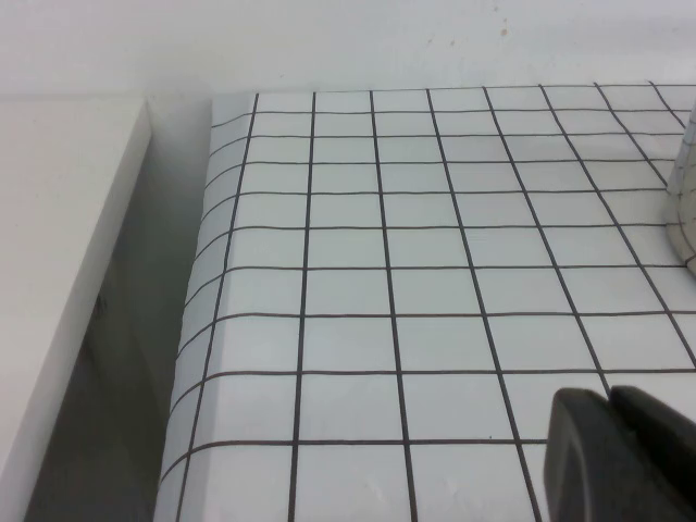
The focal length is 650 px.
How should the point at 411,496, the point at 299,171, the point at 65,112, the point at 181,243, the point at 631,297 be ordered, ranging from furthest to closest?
the point at 181,243 > the point at 65,112 > the point at 299,171 > the point at 631,297 > the point at 411,496

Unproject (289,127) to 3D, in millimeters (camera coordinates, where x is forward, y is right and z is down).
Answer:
(528, -43, -114)

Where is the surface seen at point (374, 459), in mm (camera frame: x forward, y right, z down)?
(286, 13, 83)

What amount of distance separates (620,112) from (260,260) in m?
0.349

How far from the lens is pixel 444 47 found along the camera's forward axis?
0.579 meters

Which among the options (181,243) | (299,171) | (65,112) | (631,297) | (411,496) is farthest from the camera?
(181,243)

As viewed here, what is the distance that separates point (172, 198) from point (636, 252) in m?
0.421

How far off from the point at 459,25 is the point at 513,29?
0.161ft

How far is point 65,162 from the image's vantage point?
498mm

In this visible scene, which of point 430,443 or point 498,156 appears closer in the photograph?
point 430,443

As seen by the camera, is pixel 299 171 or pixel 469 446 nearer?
pixel 469 446

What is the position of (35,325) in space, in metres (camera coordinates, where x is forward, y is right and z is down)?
(0.363, -0.169, 0.031)

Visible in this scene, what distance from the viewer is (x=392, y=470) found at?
282mm

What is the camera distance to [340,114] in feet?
1.800

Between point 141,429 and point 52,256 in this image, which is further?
point 141,429

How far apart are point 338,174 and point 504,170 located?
12.1 cm

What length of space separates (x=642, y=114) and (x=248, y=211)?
346mm

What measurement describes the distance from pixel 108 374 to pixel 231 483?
44.5 cm

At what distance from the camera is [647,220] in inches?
16.97

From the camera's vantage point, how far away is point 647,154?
49.9cm

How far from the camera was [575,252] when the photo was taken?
1.322ft

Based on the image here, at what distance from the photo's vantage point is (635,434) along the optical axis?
0.094 metres

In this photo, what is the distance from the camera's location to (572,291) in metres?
0.374
